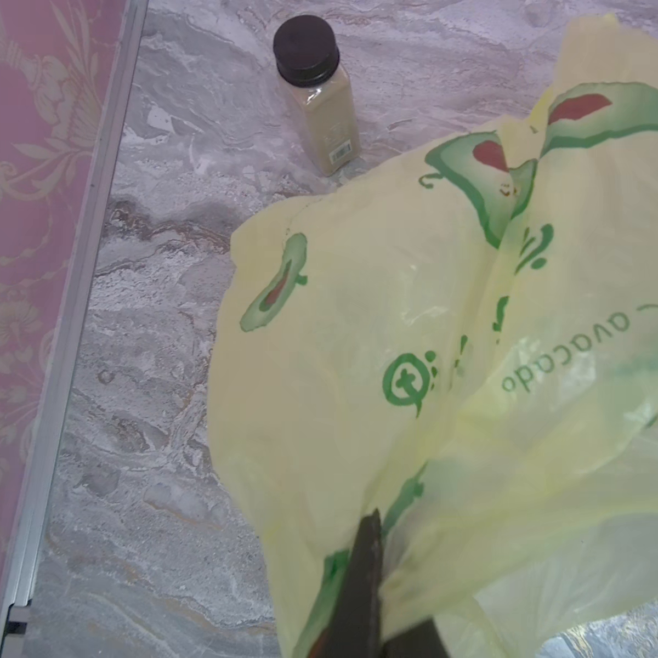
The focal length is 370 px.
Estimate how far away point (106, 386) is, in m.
0.310
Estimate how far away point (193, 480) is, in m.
0.291
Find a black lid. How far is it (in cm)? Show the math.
Pixel: (304, 39)
Endpoints: (276, 57), (336, 44)
Span in pixels = √((336 - 276)² + (57 - 44)²) = 61 px
Actual span ≈ 4.1 cm
Distance from the camera = focal length · actual span / span in pixels = 370 · 4.1 / 61 = 24.9 cm
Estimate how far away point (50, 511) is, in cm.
29.1
